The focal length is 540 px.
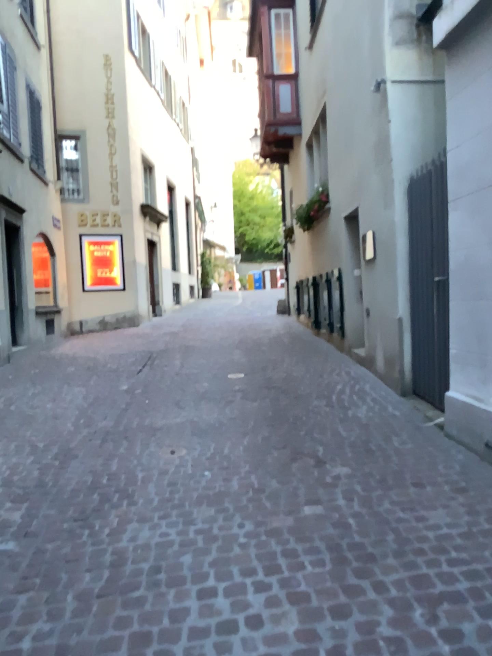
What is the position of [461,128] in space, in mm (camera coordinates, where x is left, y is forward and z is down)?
(-1443, 3621, -1285)

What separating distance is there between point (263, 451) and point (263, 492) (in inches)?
27.3

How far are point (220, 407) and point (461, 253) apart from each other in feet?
8.12

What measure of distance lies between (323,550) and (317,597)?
340mm

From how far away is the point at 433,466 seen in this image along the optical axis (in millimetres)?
3400

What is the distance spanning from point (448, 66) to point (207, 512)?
3.36 metres

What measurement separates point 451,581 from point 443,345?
7.61ft

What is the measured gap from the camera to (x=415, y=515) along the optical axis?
2801mm

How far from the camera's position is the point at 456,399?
3822 mm

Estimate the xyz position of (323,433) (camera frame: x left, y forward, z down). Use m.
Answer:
(-0.61, 4.23, 0.87)

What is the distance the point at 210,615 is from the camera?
6.93 ft

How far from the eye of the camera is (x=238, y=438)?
4184 millimetres

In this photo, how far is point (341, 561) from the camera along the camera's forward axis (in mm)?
2396

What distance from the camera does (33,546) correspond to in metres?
2.76

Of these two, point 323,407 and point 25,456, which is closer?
point 25,456

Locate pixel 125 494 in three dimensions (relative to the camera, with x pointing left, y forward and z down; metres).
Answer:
(0.74, 3.35, 1.07)

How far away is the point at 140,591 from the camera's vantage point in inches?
90.0

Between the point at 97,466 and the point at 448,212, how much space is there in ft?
10.1

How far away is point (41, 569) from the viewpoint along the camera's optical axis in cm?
254
